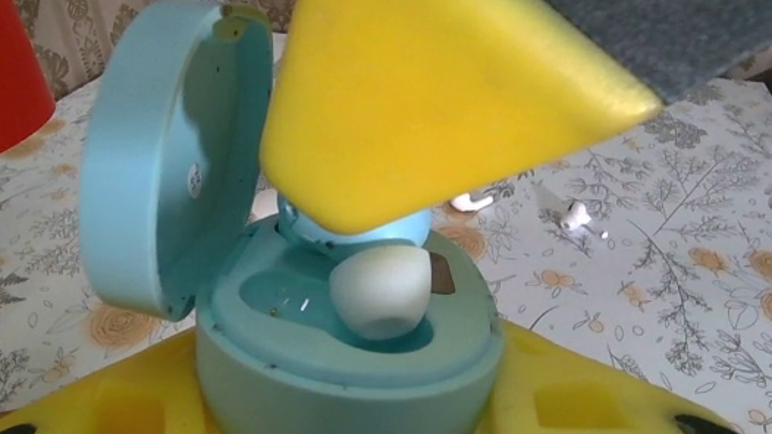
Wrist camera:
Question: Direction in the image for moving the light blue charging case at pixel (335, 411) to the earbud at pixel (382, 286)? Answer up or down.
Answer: Up.

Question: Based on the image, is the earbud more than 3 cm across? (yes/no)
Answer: No.

